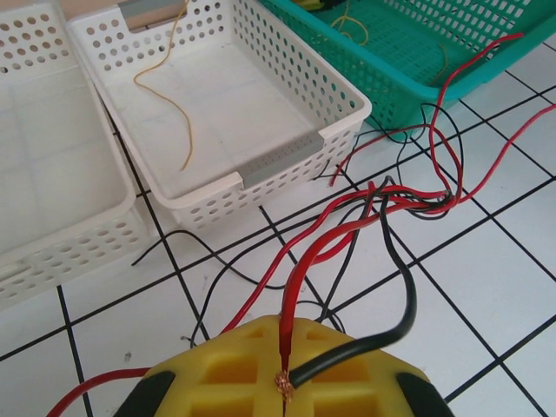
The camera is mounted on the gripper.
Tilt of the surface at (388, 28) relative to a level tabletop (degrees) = 2
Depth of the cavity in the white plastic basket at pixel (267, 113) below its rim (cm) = 7.9
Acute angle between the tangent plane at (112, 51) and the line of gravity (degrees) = 6
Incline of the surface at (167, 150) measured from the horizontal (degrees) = 1
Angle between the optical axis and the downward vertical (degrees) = 32
